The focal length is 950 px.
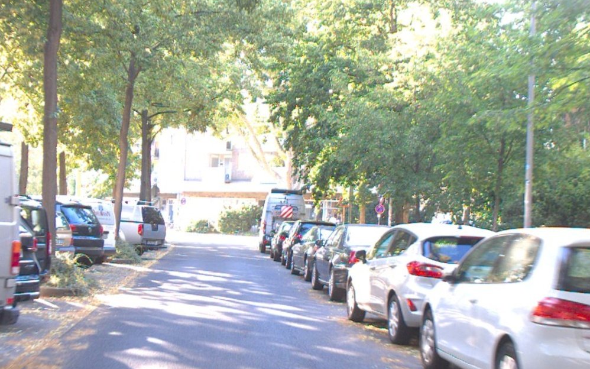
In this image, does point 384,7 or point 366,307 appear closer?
point 366,307

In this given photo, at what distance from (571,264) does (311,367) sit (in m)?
3.32

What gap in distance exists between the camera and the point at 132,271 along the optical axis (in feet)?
79.2

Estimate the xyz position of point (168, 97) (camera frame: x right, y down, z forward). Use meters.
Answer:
(-5.35, -3.51, 40.12)

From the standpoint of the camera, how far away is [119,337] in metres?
11.3

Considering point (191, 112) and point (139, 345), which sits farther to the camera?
point (191, 112)

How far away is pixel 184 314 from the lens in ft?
46.7

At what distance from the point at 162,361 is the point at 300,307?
6400mm

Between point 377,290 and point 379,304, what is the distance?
2.21 feet

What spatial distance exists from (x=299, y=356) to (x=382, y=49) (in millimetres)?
27349

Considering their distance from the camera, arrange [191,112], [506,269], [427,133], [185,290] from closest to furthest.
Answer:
[506,269], [185,290], [427,133], [191,112]

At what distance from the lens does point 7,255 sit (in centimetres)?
913

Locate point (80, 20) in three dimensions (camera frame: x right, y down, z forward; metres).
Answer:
(-6.21, -4.54, 27.36)

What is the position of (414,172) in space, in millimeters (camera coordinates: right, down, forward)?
(3643, -345, 29719)

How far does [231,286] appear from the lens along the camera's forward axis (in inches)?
784

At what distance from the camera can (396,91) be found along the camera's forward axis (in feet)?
102

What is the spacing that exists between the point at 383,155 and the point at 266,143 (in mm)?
48788

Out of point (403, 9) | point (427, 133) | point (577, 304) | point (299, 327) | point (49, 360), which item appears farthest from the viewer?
point (403, 9)

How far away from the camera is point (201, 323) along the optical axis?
1300 centimetres

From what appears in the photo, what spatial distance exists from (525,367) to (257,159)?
6629 centimetres

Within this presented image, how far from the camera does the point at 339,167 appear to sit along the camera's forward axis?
117 ft

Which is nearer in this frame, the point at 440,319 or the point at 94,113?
the point at 440,319

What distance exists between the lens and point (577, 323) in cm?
694
